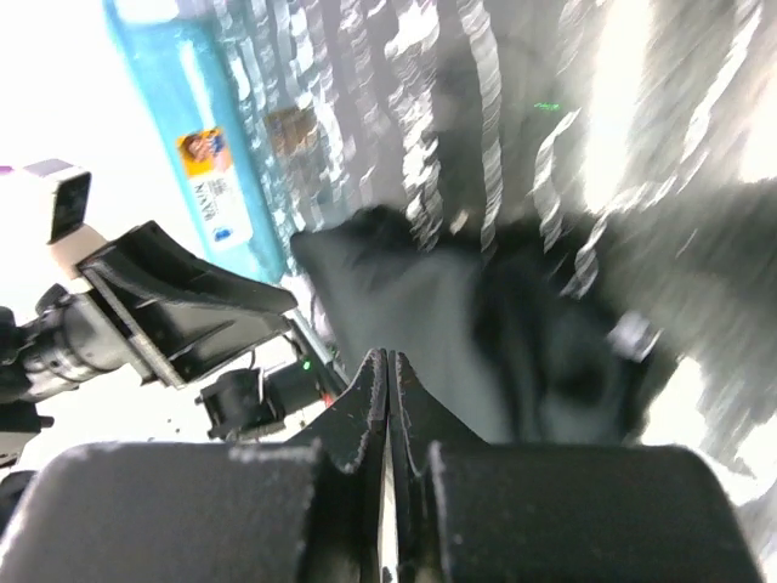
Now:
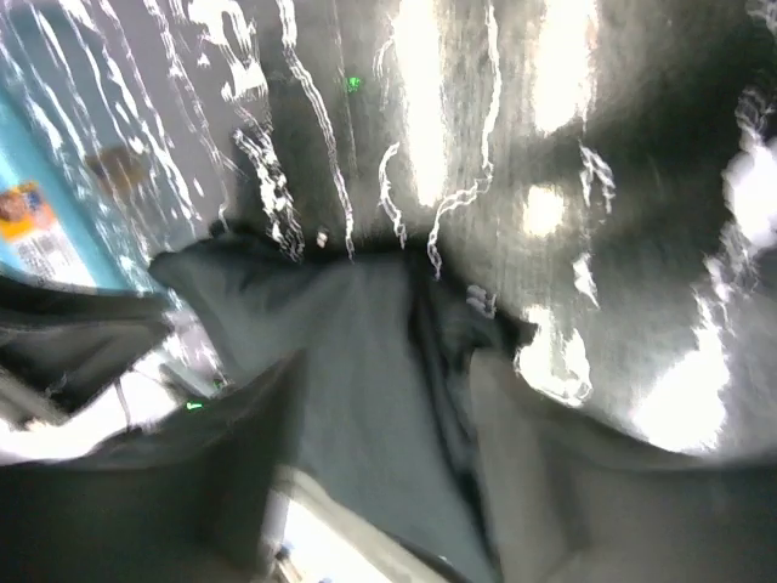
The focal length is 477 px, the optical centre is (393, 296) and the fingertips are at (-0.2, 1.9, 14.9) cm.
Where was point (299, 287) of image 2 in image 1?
[399, 271]
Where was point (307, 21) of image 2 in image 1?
out of view
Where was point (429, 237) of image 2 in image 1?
[584, 241]
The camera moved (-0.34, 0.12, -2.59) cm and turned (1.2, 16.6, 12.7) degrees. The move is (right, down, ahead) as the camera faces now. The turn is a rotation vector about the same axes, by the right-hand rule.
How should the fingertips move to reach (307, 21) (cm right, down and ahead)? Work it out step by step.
In image 1: out of view, so can't triangulate
Depth ≈ 15.8 cm
Right of the camera = (x - centre x) * depth / focal length = (307 - 393) * 15.8 / 477 = -2.8 cm
Down from the camera = (y - centre y) * depth / focal length = (21 - 296) * 15.8 / 477 = -9.1 cm
Offset = (right, down, depth) - fingertips = (-2.8, -9.1, 15.8) - (-0.2, 1.9, 14.9) = (-2.6, -11.0, 0.9) cm
Would closing now pinch that exact spot? no
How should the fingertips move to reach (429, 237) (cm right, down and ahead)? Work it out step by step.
In image 1: (584, 241)
Lens distortion: small
Corrected for the turn = (584, 241) rotated by (-1.2, -16.6, -12.7) degrees = (423, 231)
Shift in x = 423 - 429 = -6 px, too small to triangulate
Depth ≈ 18.0 cm
Right of the camera = (x - centre x) * depth / focal length = (429 - 393) * 18.0 / 477 = 1.4 cm
Down from the camera = (y - centre y) * depth / focal length = (237 - 296) * 18.0 / 477 = -2.2 cm
Offset = (right, down, depth) - fingertips = (1.4, -2.2, 18.0) - (-0.2, 1.9, 14.9) = (1.6, -4.1, 3.1) cm
Would closing now pinch that exact spot? no
